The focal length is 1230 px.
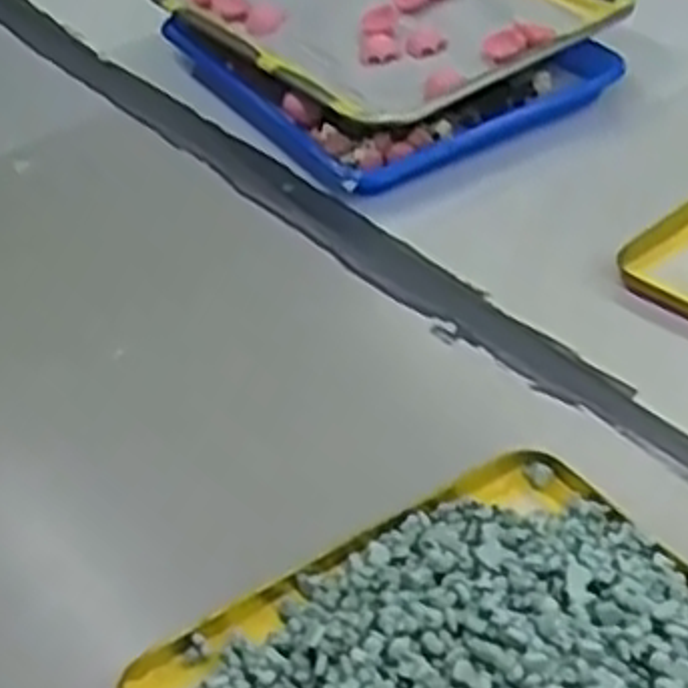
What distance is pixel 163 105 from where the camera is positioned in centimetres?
101.2

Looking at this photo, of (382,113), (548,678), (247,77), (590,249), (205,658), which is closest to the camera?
(548,678)

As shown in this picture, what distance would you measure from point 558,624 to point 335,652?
95 millimetres

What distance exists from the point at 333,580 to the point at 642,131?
0.462 meters

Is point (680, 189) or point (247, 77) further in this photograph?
point (247, 77)

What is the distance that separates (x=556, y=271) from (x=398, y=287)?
3.95 inches

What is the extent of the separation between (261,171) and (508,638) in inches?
19.11

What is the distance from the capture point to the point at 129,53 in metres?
1.130

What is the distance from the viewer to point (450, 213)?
2.726 ft

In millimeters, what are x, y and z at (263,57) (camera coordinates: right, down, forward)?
(-60, -216, 943)

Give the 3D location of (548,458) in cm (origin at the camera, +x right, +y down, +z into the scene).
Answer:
(10.4, 5.8, 61.8)

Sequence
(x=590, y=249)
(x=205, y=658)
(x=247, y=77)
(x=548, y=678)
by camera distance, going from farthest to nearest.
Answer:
(x=247, y=77) → (x=590, y=249) → (x=205, y=658) → (x=548, y=678)

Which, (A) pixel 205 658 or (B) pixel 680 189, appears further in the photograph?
(B) pixel 680 189

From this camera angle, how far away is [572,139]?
87.4 cm

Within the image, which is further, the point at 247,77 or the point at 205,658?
the point at 247,77

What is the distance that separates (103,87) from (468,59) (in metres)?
0.307

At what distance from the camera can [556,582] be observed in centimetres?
53.7

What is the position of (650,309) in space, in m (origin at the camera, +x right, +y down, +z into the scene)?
(0.182, -0.020, 0.719)

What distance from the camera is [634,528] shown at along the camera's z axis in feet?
1.860

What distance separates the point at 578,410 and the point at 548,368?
0.040 metres

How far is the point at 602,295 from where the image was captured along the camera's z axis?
733 mm

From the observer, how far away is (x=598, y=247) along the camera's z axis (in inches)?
30.23

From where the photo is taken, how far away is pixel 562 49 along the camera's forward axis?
0.921 metres
